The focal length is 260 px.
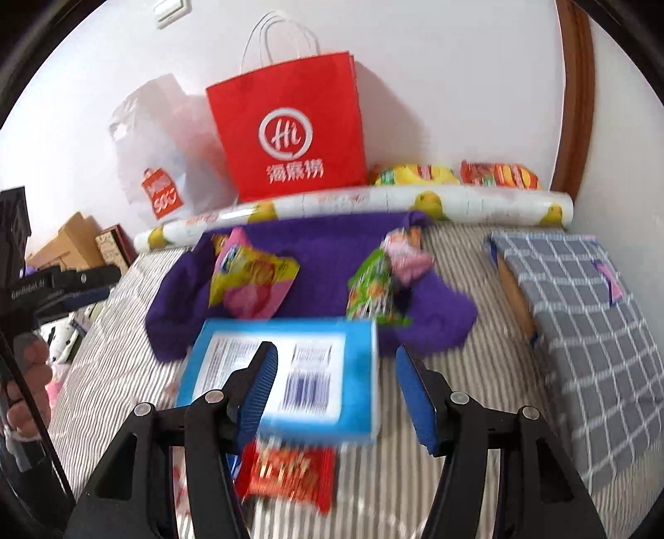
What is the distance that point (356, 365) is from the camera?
166 mm

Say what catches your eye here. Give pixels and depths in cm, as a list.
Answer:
- blue box [286, 373]: 16.8 cm

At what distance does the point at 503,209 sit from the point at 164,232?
1.959 ft

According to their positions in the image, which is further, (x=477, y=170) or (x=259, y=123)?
(x=477, y=170)

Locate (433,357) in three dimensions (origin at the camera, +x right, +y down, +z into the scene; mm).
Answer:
(91, 71, 223)

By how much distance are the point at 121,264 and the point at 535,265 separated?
3.469 ft

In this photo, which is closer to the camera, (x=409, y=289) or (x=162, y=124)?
(x=409, y=289)

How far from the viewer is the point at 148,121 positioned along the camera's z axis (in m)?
0.27

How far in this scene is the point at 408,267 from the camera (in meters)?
0.24

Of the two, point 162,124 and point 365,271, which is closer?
point 365,271

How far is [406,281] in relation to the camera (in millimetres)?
253

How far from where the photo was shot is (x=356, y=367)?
0.17 metres

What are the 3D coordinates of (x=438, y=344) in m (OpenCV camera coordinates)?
(0.088, 0.054, 0.206)

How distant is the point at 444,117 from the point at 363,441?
1.685 ft

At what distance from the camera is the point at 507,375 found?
0.19 m

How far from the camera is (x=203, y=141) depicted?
366 mm

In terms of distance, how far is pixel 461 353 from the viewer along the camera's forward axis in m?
0.22

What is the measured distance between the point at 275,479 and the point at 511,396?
0.21 meters
